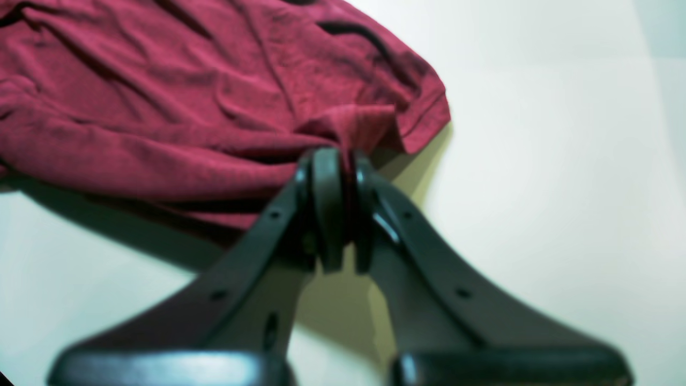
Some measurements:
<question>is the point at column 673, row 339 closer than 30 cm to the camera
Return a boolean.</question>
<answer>True</answer>
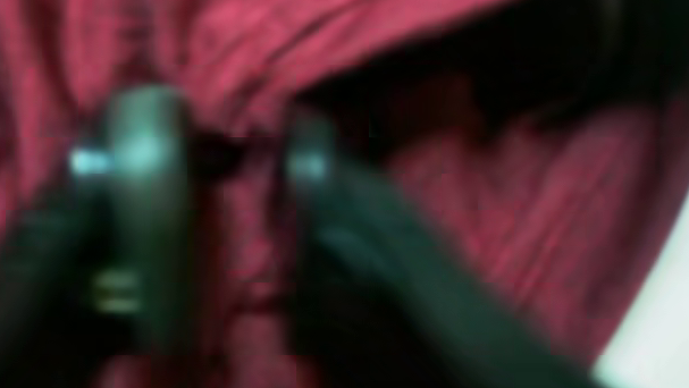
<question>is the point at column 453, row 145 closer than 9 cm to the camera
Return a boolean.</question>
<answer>False</answer>
